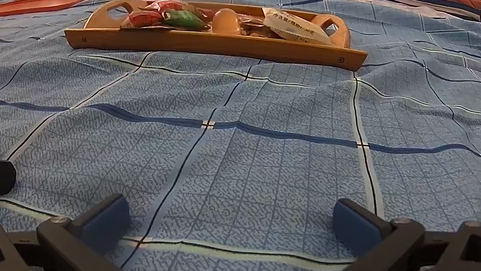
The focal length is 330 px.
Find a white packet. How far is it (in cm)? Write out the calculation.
Position in the image: (294, 24)
Opposite edges: (264, 16), (332, 45)
Apparent size = √((332 - 264)² + (45 - 16)²) = 74 px
Real size ≈ 8.6 cm
Depth = focal length × real size / apparent size = 330 × 8.6 / 74 = 38.4 cm
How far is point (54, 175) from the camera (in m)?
0.17
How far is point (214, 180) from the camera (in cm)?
17.3
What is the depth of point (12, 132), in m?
0.19
